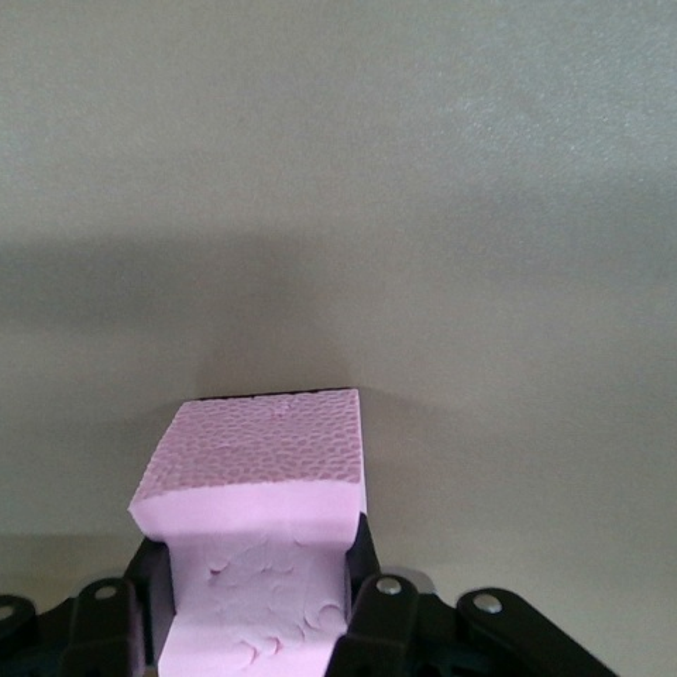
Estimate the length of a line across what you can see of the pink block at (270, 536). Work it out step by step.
Real span ≈ 4.7 cm
Edges: (168, 544), (355, 531)
Apparent span = √((355 - 168)² + (544 - 531)²) = 187 px
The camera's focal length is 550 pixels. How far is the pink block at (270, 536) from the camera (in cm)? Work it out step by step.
Depth = focal length · real span / apparent span = 550 · 4.7 / 187 = 13.8 cm
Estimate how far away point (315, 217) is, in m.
0.174
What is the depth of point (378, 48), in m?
0.160
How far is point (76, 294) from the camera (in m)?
0.186
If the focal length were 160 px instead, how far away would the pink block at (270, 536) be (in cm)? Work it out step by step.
Depth = focal length · real span / apparent span = 160 · 4.7 / 187 = 4.0 cm
